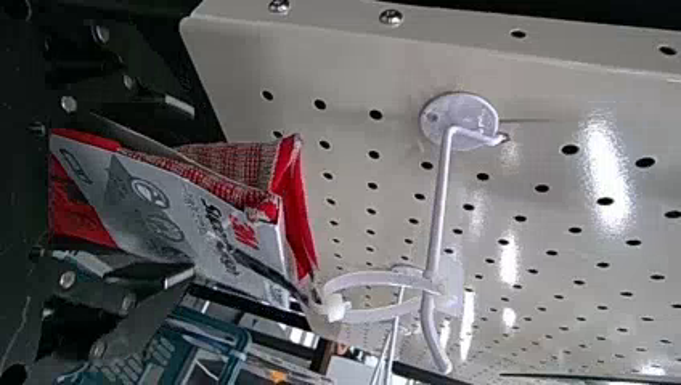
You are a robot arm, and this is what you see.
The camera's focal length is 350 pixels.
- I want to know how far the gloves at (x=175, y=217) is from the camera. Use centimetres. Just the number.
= 12.3
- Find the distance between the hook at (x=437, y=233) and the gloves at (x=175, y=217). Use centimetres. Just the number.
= 9.5
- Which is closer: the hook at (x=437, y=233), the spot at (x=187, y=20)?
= hook at (x=437, y=233)
